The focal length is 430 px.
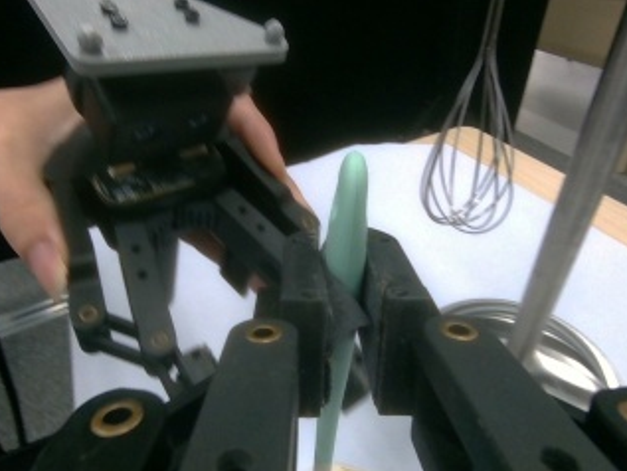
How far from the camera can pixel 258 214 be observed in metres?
0.167

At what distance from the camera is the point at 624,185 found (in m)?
1.623

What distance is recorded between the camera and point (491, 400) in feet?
0.183

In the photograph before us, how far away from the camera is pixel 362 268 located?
0.094 m

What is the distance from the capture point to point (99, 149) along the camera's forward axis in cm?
14.7

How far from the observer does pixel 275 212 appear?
18.4cm

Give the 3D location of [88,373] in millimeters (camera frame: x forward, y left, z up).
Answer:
(324, 174, -106)

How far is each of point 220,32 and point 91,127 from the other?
5.5 centimetres

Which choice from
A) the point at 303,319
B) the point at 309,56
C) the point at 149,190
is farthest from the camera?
the point at 309,56

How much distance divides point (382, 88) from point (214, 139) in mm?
709

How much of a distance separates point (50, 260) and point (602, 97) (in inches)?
8.76

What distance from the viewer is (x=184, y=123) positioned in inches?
5.78

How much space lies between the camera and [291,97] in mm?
716

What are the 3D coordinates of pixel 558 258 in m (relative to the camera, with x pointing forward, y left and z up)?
(0.235, -0.132, -0.012)

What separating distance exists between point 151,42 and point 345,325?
0.096m

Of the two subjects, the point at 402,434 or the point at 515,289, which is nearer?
the point at 402,434

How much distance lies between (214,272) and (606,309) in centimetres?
34.0

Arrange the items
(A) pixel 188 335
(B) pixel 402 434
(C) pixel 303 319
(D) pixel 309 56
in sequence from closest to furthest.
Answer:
(C) pixel 303 319, (B) pixel 402 434, (A) pixel 188 335, (D) pixel 309 56

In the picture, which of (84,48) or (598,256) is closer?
(84,48)

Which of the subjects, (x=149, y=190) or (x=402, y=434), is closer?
(x=149, y=190)

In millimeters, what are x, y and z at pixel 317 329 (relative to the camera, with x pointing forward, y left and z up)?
(75, -1, -16)

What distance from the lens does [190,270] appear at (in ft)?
1.342

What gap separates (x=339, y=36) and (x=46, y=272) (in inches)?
28.21
